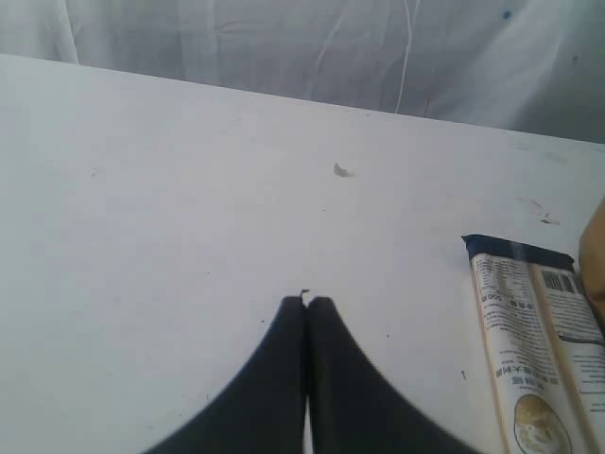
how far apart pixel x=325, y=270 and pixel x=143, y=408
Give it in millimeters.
174 millimeters
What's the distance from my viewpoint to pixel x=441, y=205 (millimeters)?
499 millimeters
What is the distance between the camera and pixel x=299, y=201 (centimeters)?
47.3 centimeters
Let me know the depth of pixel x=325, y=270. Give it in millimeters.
388 millimeters
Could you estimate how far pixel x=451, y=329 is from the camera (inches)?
13.8 inches
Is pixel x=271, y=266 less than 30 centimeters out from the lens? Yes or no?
No
